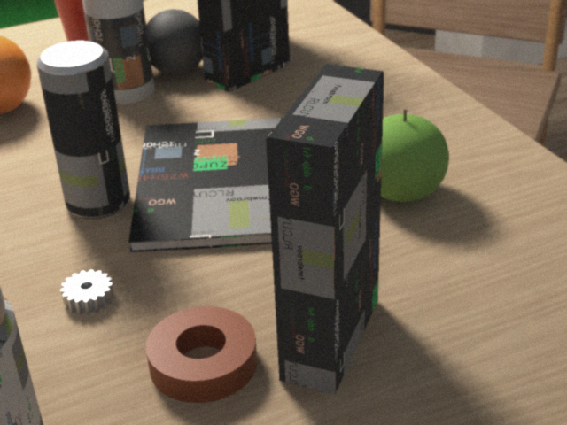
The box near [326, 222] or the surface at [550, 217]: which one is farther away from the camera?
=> the surface at [550, 217]
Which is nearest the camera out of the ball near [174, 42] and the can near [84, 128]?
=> the can
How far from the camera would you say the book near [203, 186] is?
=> around 75.5 centimetres
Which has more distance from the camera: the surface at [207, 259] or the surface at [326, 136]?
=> the surface at [207, 259]
